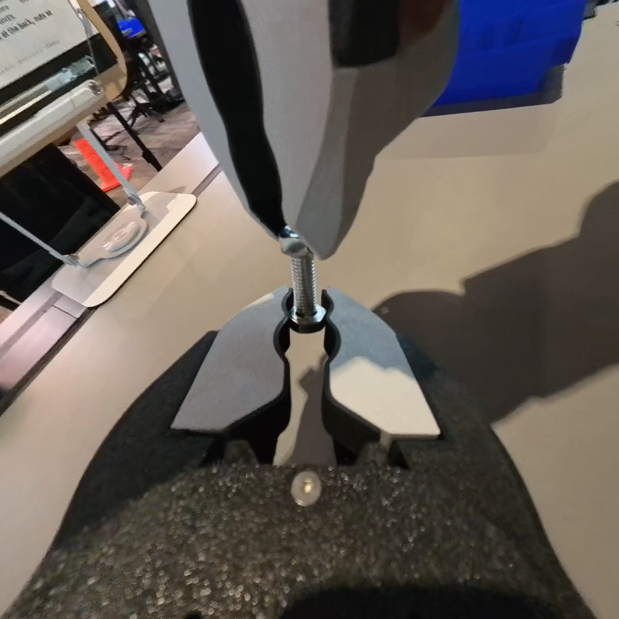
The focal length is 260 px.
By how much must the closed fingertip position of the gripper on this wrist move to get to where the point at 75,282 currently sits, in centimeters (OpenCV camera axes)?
(-34.7, -3.0, 24.2)

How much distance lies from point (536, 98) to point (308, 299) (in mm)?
416

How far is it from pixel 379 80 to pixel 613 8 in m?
0.644

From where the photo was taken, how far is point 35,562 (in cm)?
19.2

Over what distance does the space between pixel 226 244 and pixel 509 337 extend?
1.007 ft

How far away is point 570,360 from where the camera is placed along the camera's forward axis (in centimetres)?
16.3

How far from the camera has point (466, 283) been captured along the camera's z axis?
0.689ft

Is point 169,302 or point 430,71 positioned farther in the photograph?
point 169,302

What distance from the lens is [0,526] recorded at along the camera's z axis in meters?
0.215

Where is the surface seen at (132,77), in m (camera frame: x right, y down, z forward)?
(-2.316, -3.031, 3.389)

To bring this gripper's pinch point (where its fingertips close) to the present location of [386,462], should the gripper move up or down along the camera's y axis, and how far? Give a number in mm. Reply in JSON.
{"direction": "down", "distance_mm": 44}

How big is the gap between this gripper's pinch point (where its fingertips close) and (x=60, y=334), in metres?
0.374

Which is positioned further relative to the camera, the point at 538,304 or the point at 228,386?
the point at 538,304

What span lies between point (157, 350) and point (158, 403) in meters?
0.235

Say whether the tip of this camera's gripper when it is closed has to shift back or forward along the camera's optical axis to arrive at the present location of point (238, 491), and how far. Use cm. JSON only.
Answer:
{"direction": "back", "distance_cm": 9.5}

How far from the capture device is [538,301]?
18.7 cm

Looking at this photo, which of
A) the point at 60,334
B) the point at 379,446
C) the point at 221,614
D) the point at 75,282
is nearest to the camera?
the point at 221,614

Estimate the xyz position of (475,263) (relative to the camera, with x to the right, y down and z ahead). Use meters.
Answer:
(0.138, -0.038, 0.217)

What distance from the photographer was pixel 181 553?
0.041m

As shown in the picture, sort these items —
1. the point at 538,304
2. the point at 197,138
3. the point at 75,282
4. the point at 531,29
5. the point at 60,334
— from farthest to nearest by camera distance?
the point at 197,138 > the point at 75,282 > the point at 60,334 > the point at 531,29 > the point at 538,304

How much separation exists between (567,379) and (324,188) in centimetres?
19.4

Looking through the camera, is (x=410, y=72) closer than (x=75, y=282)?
Yes

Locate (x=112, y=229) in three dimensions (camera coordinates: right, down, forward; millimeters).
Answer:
(-336, -137, 444)

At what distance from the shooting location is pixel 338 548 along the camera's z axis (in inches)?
1.67

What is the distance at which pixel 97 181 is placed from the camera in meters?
2.854

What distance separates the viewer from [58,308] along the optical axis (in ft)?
1.211

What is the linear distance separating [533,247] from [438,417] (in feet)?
0.722
